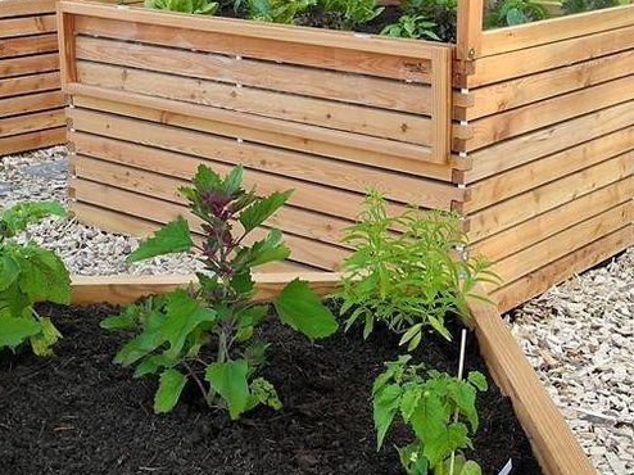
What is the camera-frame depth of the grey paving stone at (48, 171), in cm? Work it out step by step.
Opposite edges: (24, 171), (67, 164)
True size across the view ≈ 25.5 cm
Size in pixels = sqrt((67 - 24)^2 + (171 - 164)^2) = 44 px
Focal length ≈ 1160 px
Distance = focal length * true size / size in pixels = 1160 * 25.5 / 44 = 672.3 cm
